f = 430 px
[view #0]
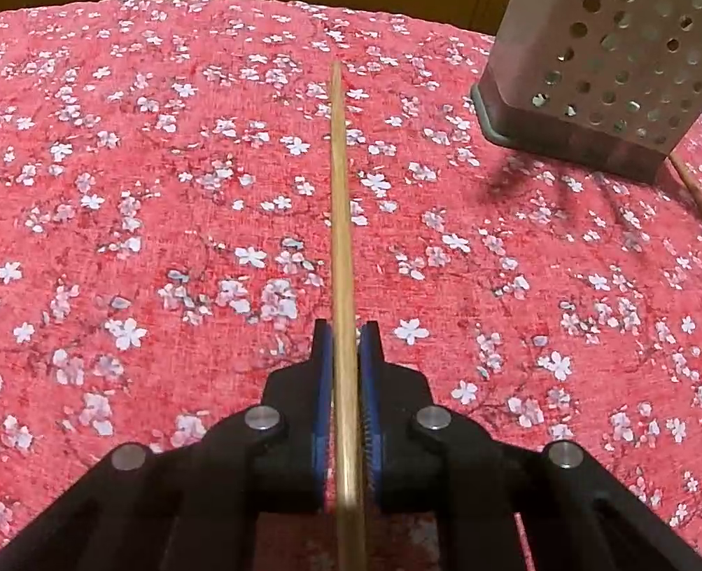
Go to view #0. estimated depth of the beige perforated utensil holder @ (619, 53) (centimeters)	14.8
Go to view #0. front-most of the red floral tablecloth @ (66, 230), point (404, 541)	point (404, 541)
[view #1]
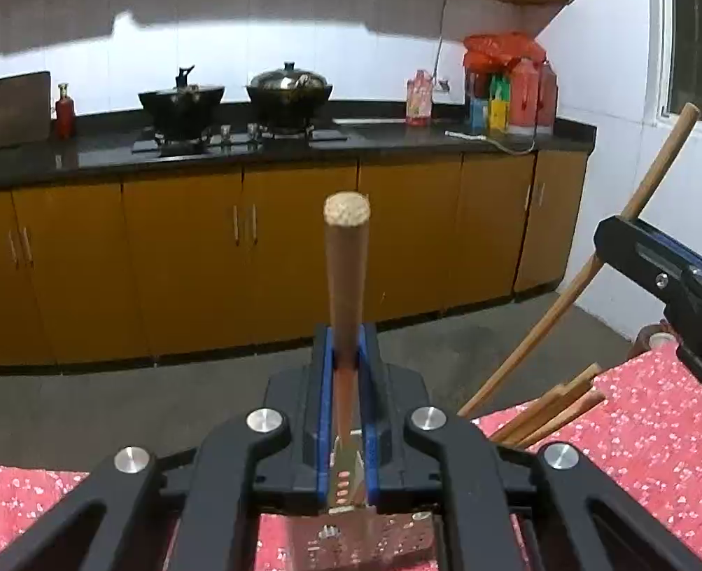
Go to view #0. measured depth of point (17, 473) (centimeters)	8.7
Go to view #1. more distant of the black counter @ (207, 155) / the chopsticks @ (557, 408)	black counter
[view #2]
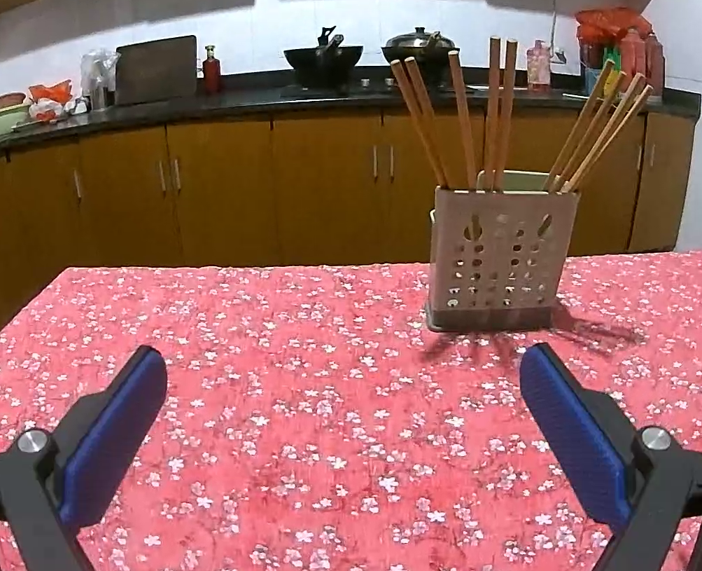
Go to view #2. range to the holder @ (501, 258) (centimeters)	36.4
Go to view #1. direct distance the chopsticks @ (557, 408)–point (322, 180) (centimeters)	119.1
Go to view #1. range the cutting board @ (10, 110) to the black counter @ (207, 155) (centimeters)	98.1
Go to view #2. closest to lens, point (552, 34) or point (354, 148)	point (354, 148)
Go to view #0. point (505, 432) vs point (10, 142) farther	point (10, 142)
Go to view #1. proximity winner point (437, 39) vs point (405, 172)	point (405, 172)
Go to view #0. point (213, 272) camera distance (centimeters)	13.6
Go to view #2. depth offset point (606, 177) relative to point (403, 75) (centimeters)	124.4
